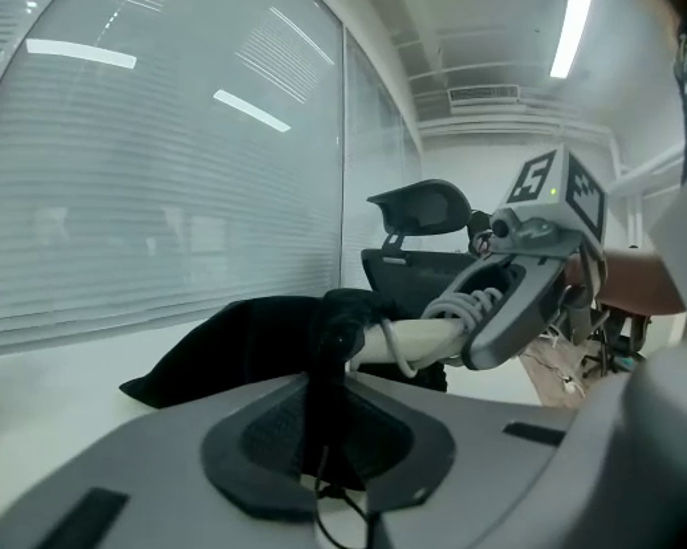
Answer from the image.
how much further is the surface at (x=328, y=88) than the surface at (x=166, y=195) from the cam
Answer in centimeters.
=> 39.6
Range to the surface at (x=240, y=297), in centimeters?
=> 49.4
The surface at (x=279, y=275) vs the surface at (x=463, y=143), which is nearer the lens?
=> surface at (x=279, y=275)
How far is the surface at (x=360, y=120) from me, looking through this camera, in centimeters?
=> 95.7
